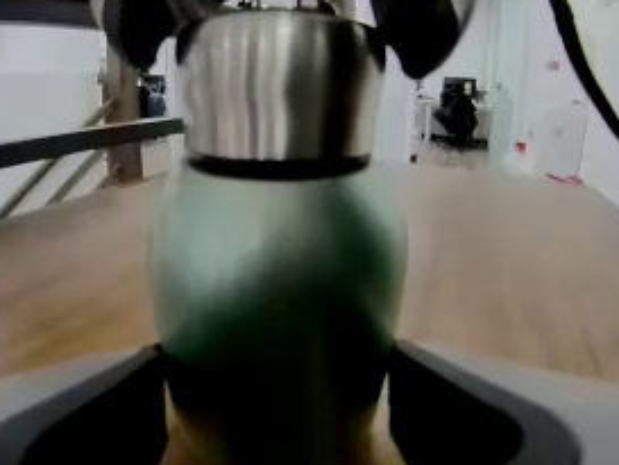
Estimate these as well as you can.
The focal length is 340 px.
Can I get the width of the steel lid near (275, 91) (mm)?
Around 48 mm
how far away is the steel lid near (275, 91) from the camera in this shot
I need it in mm.
Around 71 mm
distance camera the travel cup near (275, 268)
I need it in mm.
Around 73 mm
